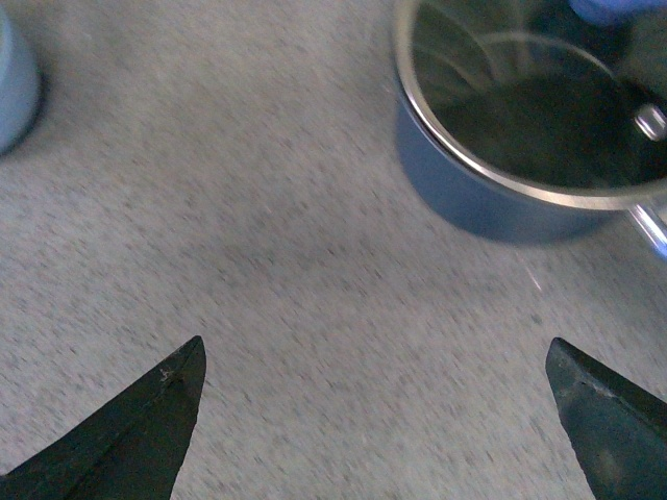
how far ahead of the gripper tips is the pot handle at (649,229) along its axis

9.1 centimeters in the pointing direction.

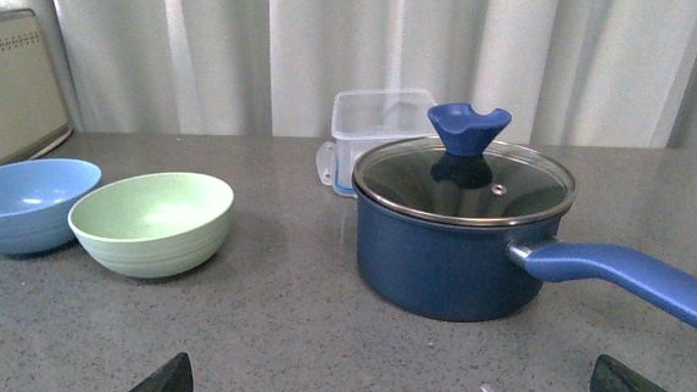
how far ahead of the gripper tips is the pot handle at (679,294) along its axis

12.2 centimeters in the pointing direction.

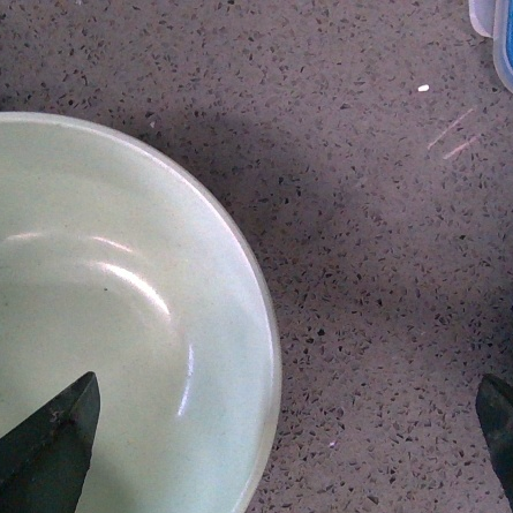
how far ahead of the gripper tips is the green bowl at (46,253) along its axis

6.9 centimeters in the pointing direction.

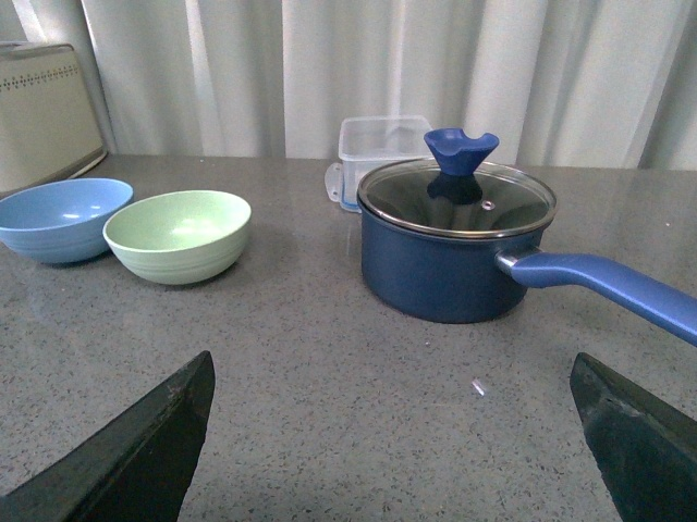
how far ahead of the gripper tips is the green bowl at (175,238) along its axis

34.8 centimeters in the pointing direction.

